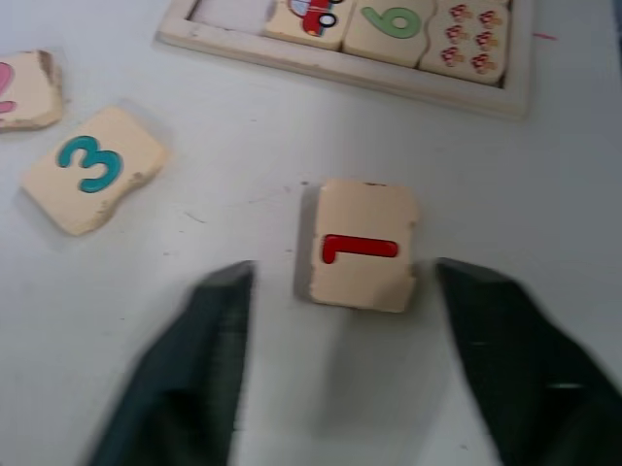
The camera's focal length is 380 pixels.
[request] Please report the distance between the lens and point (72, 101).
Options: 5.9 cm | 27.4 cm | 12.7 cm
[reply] 12.7 cm
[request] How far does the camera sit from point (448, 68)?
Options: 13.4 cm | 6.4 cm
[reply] 13.4 cm
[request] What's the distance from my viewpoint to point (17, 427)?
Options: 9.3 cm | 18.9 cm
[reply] 9.3 cm
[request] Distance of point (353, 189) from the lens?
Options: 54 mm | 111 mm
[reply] 111 mm
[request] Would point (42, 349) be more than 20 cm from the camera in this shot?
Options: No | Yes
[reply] No
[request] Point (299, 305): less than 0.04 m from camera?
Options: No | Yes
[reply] No
